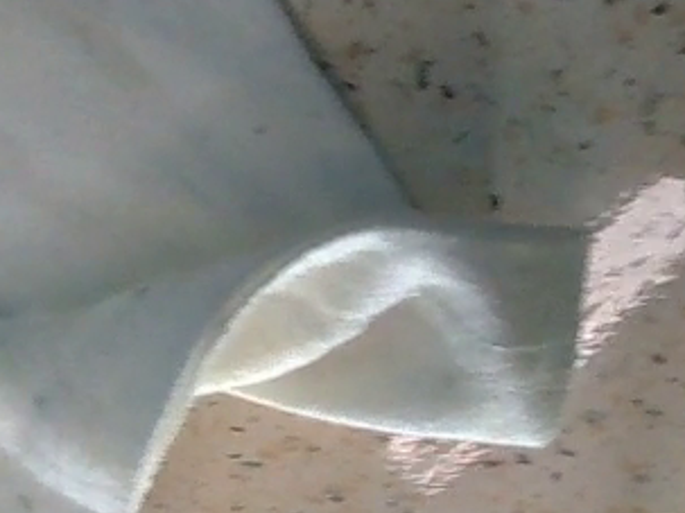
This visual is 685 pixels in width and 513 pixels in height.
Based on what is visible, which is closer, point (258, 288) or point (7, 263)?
point (258, 288)

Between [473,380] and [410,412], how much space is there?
0.041 feet

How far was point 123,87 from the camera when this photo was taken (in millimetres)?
135

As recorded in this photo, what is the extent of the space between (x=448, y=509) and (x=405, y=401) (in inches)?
1.64

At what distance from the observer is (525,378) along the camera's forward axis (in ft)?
0.414

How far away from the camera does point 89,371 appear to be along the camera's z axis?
15.7cm

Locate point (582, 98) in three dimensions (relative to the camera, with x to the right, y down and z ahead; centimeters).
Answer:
(3.3, -2.2, 12.0)

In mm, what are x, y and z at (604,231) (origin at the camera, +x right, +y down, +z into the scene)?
(39, -4, 130)

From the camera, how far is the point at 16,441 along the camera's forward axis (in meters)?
0.172

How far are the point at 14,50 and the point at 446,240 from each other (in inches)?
2.89

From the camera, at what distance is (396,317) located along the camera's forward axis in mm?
129

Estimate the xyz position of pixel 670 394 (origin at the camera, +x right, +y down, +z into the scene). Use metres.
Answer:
(0.053, 0.022, 0.142)

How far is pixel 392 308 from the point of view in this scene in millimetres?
127

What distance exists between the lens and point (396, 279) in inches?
4.81

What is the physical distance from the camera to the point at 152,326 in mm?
147

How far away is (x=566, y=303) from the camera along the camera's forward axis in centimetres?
12.1

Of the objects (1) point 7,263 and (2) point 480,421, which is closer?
(2) point 480,421

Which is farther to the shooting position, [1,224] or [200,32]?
[1,224]

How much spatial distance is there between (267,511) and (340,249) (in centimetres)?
7.8

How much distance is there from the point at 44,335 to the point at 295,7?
0.080 metres

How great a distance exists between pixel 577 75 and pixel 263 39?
44mm
